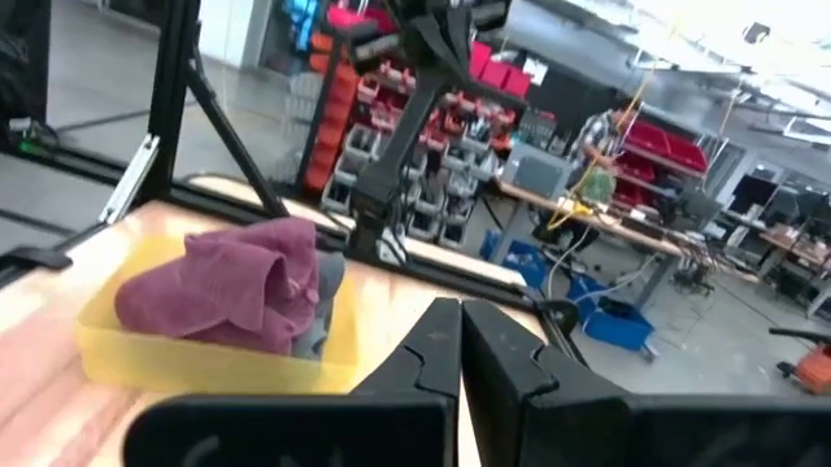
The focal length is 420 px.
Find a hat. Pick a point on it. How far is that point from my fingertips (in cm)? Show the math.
Where the fingertips would meet: at (458, 307), depth: about 10.9 cm
Hat: at (229, 296), depth: about 36.1 cm
Forward = object depth - fingertip depth = 36.1 - 10.9 = 25.2 cm
Right of the fingertips: about -17.3 cm
Down from the fingertips: about 3.4 cm
Total distance = sqrt(forward^2 + right^2 + down^2) = sqrt(25.2^2 + (-17.3)^2 + 3.4^2) = 30.8 cm
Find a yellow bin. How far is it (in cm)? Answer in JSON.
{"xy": [136, 361], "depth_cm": 36.3}
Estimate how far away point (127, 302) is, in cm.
39.3
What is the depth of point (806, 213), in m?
3.753
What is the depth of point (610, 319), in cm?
231.6
